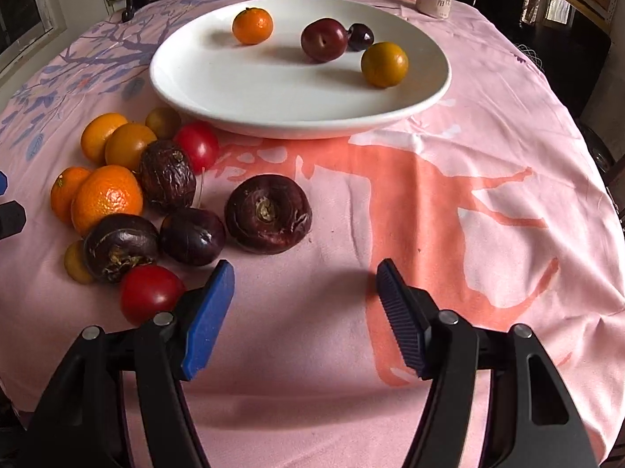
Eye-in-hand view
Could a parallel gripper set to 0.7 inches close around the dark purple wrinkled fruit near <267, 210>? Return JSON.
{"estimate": false}
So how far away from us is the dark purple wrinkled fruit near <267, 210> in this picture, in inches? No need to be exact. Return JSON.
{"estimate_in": 5}
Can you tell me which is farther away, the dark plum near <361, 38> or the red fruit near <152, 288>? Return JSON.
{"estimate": "dark plum"}
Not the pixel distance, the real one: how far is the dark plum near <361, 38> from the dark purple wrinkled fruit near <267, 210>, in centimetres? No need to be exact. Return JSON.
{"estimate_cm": 20}
